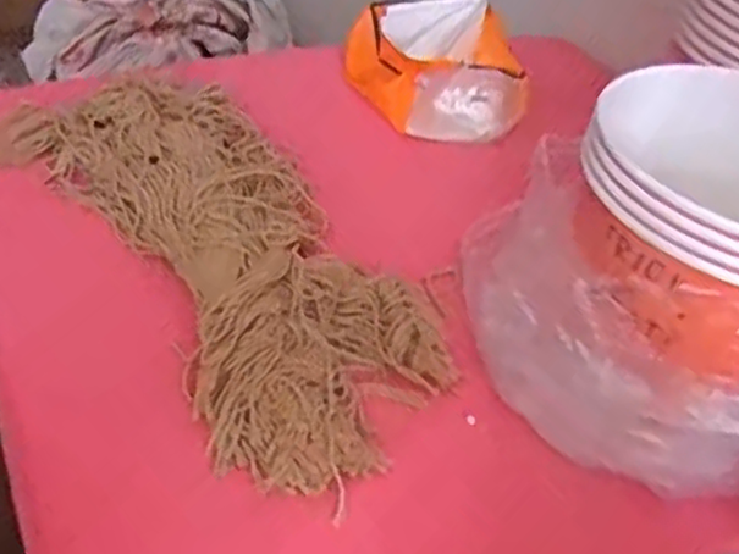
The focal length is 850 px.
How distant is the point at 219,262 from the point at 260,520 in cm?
15.5

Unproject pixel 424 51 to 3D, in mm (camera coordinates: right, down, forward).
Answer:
(45, -186, 705)

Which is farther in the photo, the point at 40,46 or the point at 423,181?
the point at 40,46

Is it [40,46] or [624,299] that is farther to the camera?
[40,46]

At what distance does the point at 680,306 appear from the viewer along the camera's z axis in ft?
1.332

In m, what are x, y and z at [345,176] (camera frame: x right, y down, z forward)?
(-0.025, -0.103, 0.871)

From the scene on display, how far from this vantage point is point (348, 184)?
0.878 metres

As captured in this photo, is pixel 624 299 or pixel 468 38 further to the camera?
pixel 468 38

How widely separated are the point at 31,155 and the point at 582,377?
404 mm

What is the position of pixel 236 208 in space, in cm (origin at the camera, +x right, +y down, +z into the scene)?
(-8.2, -4.3, 52.1)

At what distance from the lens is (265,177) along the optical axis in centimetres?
57.6

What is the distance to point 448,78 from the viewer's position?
69.4 centimetres

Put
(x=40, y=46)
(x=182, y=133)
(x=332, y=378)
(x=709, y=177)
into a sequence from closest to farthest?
1. (x=332, y=378)
2. (x=709, y=177)
3. (x=182, y=133)
4. (x=40, y=46)

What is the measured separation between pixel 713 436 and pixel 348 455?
0.175 m

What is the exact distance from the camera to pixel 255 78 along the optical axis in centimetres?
75.2

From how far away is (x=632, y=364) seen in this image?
0.419m

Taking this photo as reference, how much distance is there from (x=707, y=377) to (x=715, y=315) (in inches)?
1.22

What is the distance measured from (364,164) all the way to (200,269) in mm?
406

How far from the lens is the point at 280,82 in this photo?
776 mm

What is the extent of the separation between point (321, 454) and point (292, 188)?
215 mm

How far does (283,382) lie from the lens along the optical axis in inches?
16.97

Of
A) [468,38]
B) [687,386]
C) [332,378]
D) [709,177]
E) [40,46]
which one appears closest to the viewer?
[687,386]

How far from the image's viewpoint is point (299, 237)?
0.517 meters
